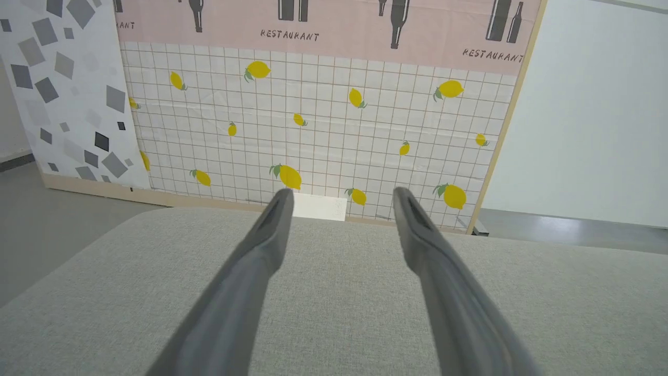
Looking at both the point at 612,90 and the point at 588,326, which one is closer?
the point at 588,326

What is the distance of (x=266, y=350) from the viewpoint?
217 mm

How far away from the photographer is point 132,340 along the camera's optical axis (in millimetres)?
217

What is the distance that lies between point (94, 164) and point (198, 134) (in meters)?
0.516

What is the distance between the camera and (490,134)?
811 mm

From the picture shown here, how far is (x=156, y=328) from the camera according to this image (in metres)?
0.229

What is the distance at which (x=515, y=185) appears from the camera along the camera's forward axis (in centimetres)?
106.5

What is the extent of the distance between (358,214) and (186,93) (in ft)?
2.432

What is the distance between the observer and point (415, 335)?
23.9cm

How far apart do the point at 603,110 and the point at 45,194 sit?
2.347m

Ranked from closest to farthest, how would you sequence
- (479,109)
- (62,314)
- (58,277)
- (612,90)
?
1. (62,314)
2. (58,277)
3. (479,109)
4. (612,90)

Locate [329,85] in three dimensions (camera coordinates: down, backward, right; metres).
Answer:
(-0.293, -0.809, -0.010)

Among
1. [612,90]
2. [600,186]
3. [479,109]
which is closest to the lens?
[479,109]

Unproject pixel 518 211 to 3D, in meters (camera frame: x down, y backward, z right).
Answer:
(0.144, -1.111, 0.822)

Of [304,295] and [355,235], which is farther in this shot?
[355,235]

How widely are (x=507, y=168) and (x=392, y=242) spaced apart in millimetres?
924

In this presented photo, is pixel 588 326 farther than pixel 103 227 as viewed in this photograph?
No

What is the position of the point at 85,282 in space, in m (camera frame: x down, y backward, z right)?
(0.118, -0.275, -0.277)

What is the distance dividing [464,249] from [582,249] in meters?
0.215

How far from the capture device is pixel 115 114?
915mm

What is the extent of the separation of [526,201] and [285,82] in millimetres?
1104

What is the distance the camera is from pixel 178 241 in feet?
1.170

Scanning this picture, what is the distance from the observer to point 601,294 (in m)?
0.299
